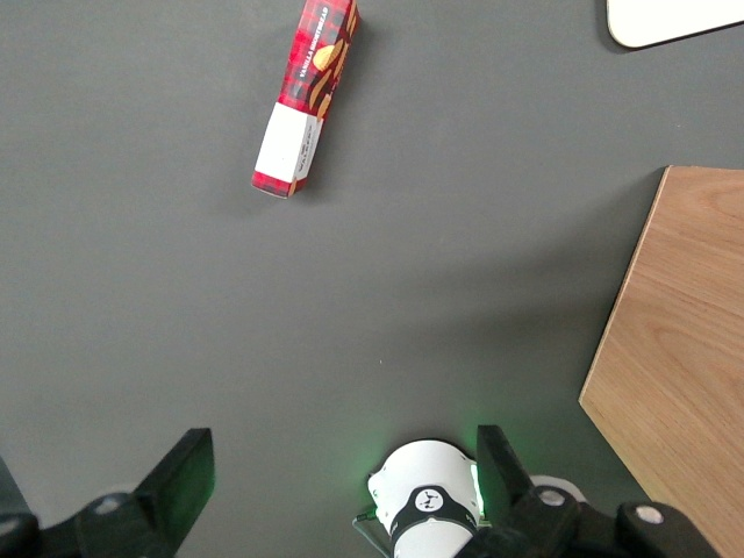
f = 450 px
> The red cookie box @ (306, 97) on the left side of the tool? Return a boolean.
true
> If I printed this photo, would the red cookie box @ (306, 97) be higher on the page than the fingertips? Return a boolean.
true
